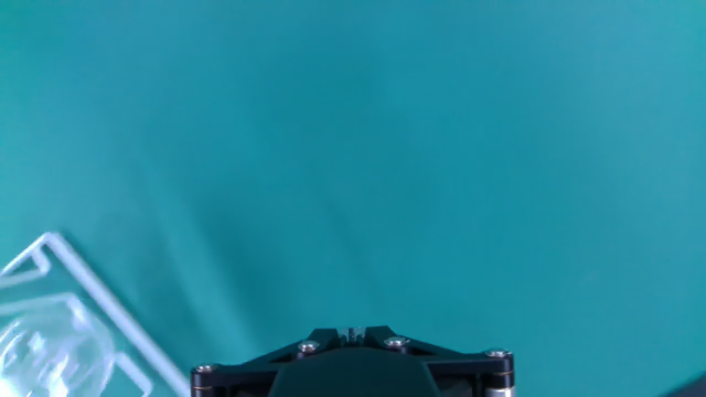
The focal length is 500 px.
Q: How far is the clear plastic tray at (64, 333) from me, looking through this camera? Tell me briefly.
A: Roughly 0.488 m from the viewpoint.
